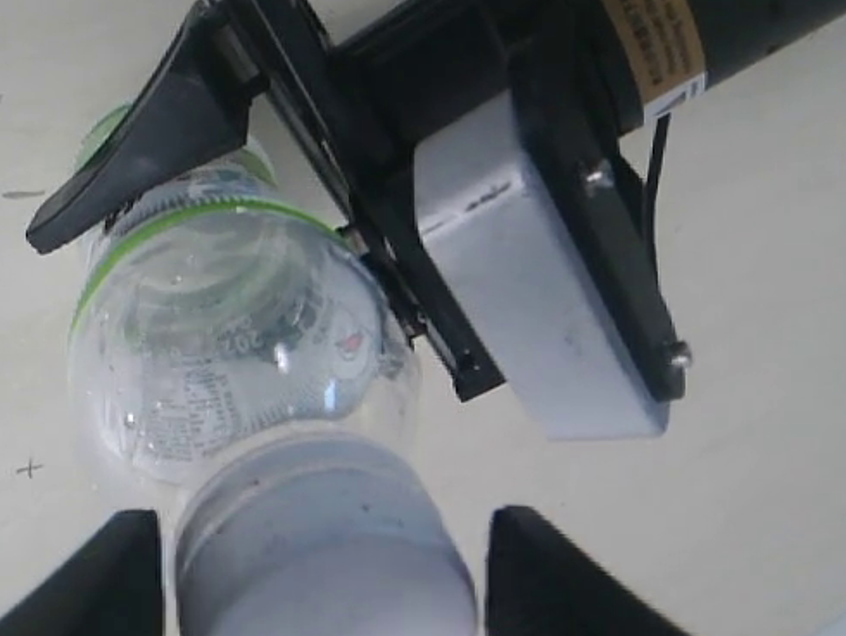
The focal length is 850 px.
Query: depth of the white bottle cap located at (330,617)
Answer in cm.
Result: 11.1 cm
